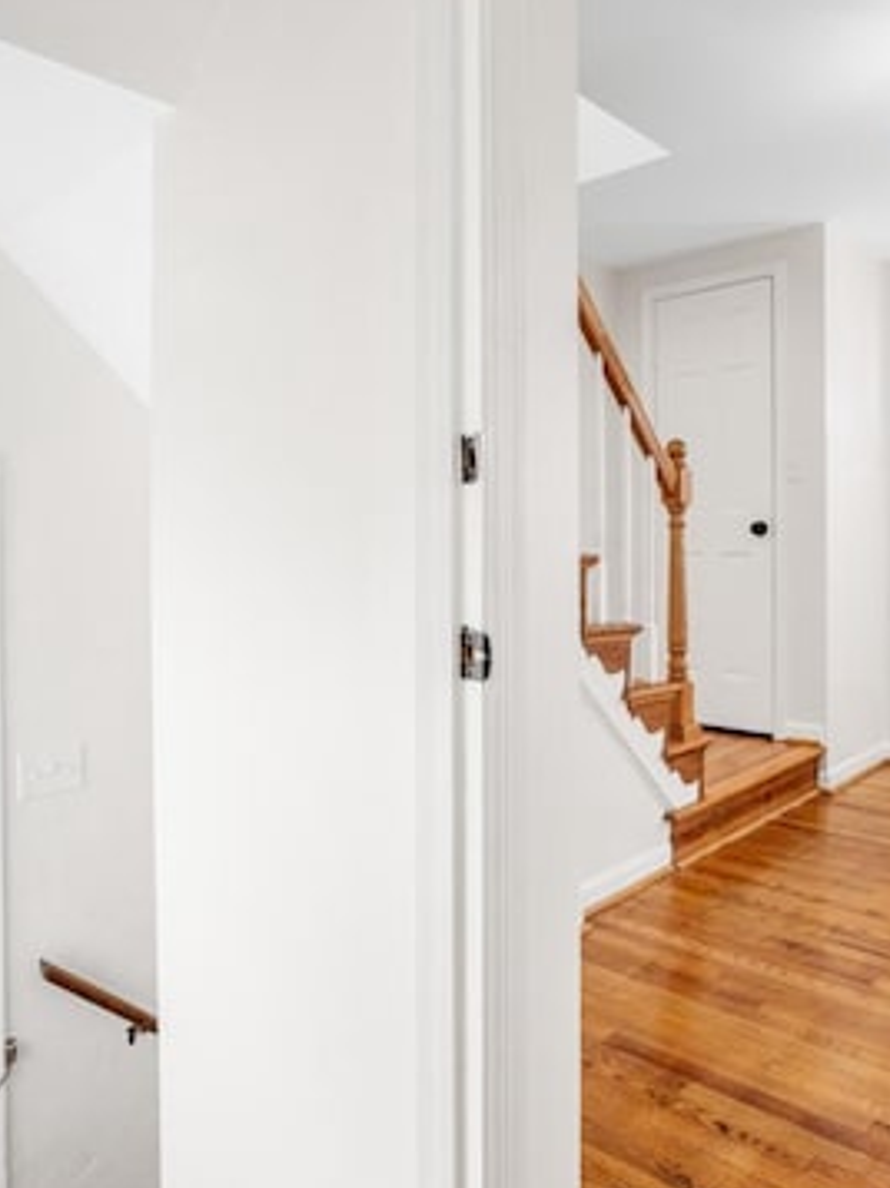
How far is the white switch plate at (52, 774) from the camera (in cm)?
258.4
